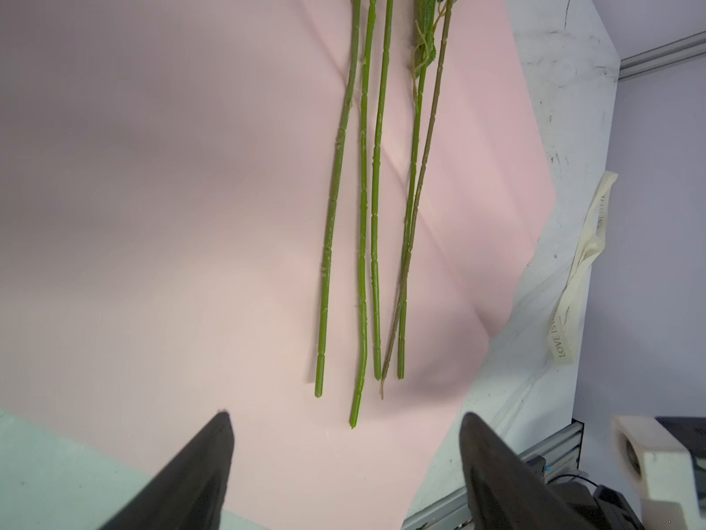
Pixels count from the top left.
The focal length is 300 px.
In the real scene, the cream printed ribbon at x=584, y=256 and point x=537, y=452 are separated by 14 inches, point to point.
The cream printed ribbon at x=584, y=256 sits 23 inches from the camera.
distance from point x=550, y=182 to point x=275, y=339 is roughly 18 inches
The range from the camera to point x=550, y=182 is 18 inches.
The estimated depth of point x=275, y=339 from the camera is 8 inches.
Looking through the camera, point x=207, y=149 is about 7 inches away.
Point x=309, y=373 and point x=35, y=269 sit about 7 inches from each other.
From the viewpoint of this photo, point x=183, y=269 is 7 inches away.
